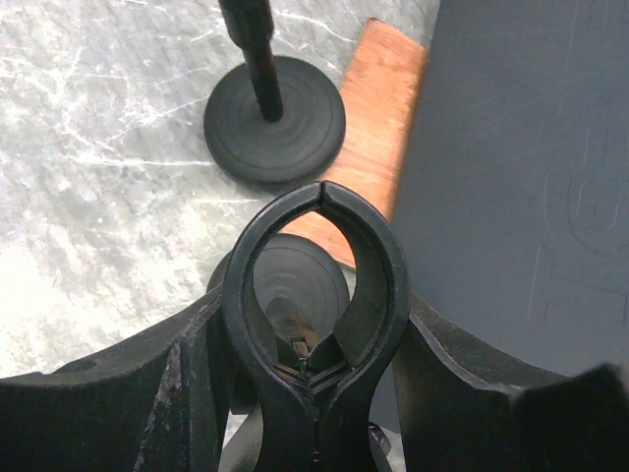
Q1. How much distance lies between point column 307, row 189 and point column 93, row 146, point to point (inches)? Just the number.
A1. 10.5

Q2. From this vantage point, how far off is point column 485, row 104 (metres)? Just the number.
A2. 0.315

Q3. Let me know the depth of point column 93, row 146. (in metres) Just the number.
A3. 0.315

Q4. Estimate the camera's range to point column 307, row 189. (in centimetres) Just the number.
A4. 10.8

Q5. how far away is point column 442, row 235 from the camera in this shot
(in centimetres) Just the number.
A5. 30.8

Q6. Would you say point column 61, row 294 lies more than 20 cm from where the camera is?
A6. yes

